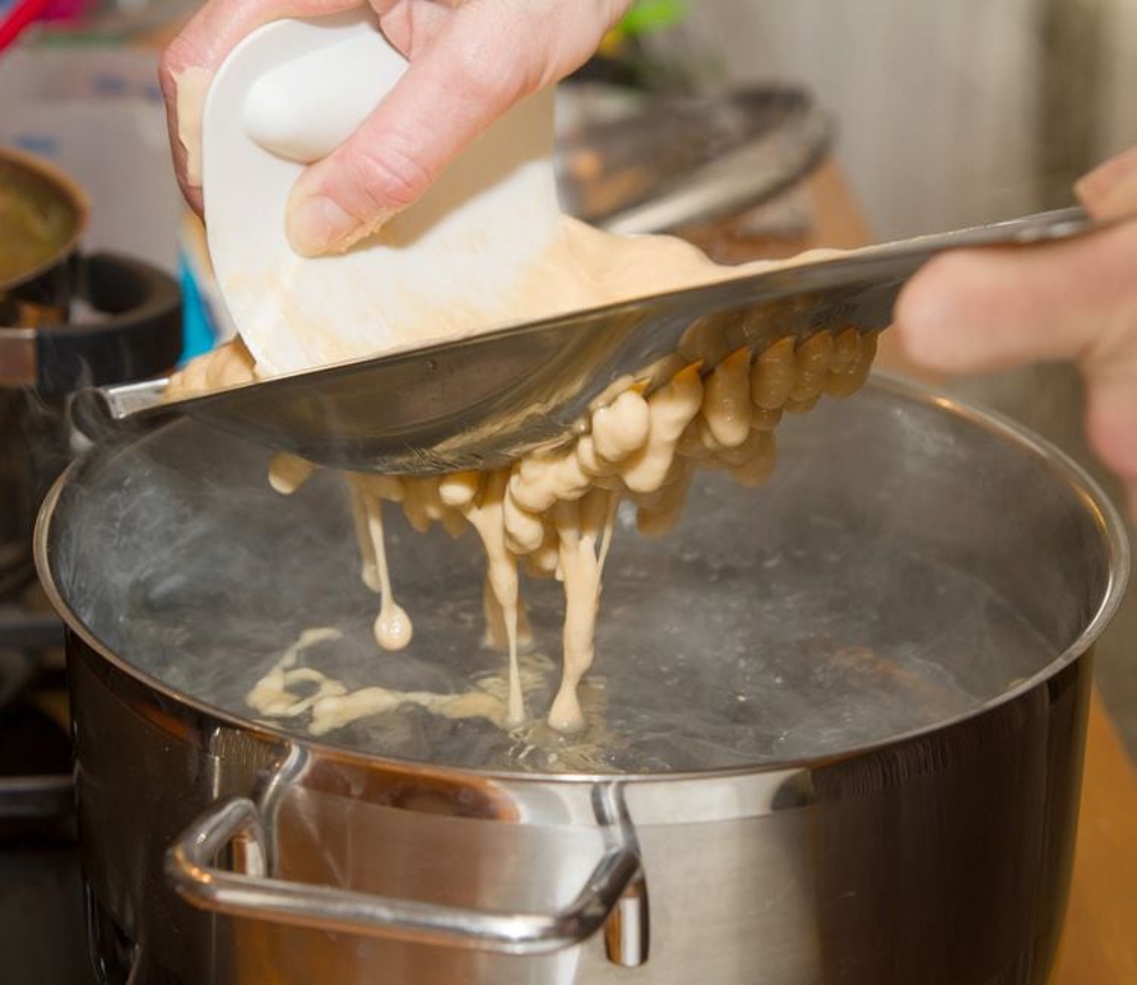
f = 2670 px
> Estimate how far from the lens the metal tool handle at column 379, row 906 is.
0.534 meters
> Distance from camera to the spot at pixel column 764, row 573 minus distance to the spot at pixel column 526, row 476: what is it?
0.136 meters
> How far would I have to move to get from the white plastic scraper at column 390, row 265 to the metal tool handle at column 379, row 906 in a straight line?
0.196 meters
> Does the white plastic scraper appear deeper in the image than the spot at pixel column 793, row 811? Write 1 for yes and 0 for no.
1
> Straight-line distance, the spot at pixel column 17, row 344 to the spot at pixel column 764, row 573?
0.226 meters
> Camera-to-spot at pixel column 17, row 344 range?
0.774 meters
